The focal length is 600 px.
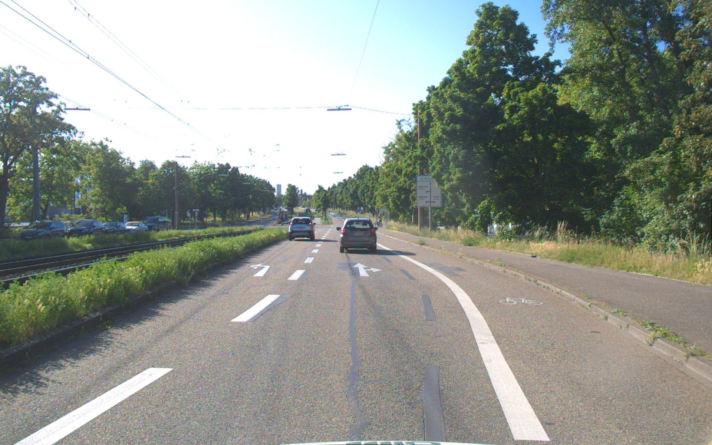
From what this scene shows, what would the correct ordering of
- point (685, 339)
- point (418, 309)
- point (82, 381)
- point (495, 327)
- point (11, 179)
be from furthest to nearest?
point (11, 179) → point (418, 309) → point (495, 327) → point (685, 339) → point (82, 381)

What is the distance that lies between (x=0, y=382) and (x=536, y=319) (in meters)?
7.12

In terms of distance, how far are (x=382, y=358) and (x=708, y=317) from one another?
5213mm

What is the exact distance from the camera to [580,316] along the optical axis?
9.56m

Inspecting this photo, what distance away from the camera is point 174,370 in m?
6.22

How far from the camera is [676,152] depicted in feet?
56.8

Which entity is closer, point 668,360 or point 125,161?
point 668,360

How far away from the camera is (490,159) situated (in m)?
29.6

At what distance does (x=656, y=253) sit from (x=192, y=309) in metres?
12.3

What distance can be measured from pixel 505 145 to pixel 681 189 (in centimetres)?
1389

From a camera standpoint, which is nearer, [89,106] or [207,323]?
[207,323]

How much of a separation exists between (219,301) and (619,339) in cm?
693

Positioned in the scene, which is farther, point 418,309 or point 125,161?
point 125,161

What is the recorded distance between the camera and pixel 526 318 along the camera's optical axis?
9391mm

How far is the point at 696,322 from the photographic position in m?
8.37

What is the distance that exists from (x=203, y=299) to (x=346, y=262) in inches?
360

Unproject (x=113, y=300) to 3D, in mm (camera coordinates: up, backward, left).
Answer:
(-1257, -9733, 4036)

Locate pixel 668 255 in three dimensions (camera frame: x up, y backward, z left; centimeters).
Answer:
(-88, -1514, -776)

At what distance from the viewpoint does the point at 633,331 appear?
8.60 m

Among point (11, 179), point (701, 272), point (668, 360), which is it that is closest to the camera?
point (668, 360)

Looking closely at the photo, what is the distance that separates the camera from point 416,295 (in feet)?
39.3

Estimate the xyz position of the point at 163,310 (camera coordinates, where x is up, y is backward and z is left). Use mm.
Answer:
(-1491, -10216, 3382)

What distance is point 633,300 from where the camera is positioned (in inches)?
417
